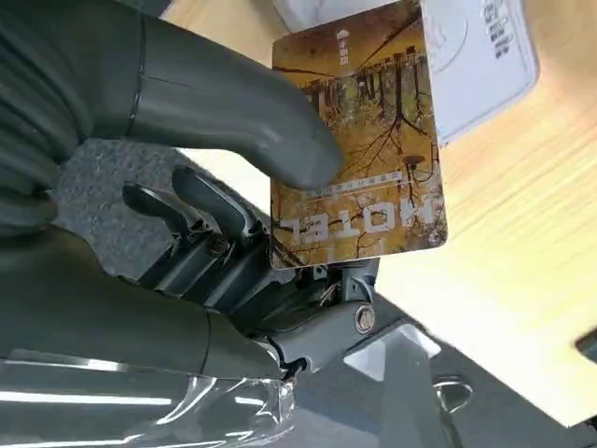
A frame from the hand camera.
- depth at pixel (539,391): 42 cm
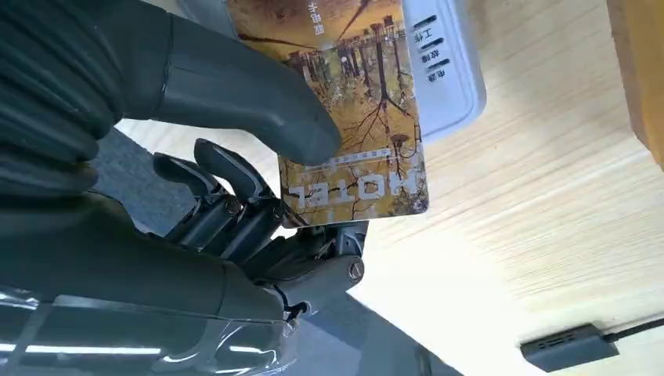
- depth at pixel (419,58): 10 cm
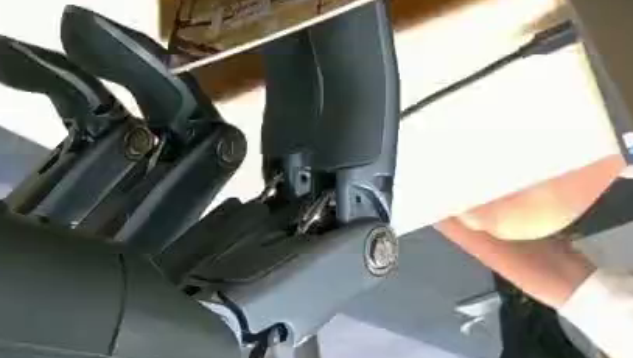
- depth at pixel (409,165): 48 cm
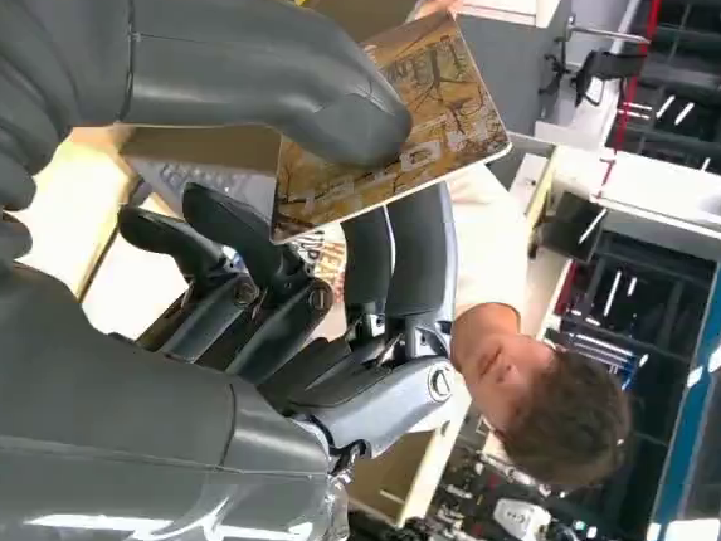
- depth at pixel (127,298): 58 cm
